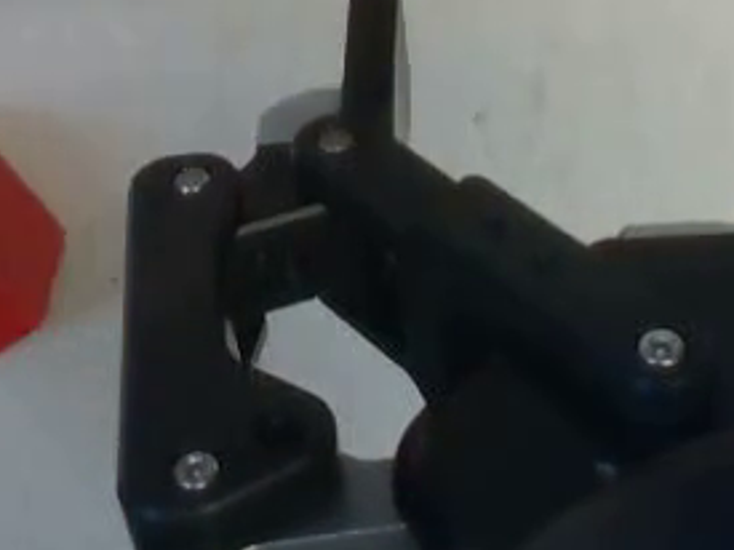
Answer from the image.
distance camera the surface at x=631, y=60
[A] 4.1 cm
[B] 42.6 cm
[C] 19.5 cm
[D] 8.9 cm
B
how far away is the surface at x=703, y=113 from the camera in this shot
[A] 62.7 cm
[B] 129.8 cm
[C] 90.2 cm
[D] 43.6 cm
D
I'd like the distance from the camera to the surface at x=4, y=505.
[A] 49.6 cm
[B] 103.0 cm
A
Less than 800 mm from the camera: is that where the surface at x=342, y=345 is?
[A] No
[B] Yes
B
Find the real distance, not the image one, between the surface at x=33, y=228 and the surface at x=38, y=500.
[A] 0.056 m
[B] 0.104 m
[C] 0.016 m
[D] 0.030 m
B
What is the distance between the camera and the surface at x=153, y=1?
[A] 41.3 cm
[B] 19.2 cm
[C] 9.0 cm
A
